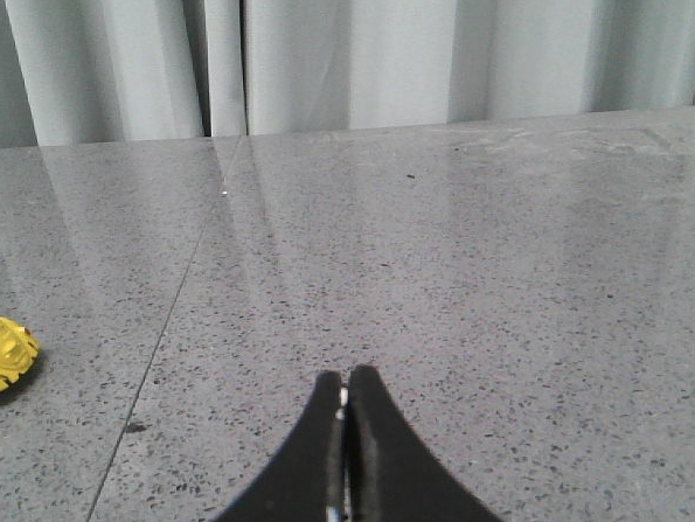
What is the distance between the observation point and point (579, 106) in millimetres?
691

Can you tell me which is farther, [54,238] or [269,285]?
[54,238]

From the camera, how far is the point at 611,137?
1.945 ft

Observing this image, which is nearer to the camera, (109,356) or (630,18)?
(109,356)

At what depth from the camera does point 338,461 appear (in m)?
0.081

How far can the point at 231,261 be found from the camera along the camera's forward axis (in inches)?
14.56

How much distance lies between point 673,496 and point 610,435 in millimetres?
31

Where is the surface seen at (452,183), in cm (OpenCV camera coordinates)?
(8.9, -6.5, 48.7)

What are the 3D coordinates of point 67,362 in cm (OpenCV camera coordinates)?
(-13.4, 4.9, 27.8)

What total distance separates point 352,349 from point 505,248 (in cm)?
14.6

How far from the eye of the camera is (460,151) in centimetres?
57.3

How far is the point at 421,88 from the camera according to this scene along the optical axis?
2.191 ft

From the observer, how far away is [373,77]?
67.2 centimetres

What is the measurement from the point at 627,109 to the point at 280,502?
2.496ft

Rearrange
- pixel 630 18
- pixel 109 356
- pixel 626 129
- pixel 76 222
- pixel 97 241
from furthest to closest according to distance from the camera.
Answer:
pixel 630 18 → pixel 626 129 → pixel 76 222 → pixel 97 241 → pixel 109 356

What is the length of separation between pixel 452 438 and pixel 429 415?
0.015 m

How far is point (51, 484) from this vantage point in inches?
8.24

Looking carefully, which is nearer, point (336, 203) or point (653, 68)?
point (336, 203)

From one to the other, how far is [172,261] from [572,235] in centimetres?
26.3

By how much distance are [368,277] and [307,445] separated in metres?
0.259

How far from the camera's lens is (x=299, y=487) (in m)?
0.073

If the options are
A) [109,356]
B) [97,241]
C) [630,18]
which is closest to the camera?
[109,356]

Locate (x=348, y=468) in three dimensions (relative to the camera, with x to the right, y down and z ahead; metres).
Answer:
(0.000, 0.032, 0.090)
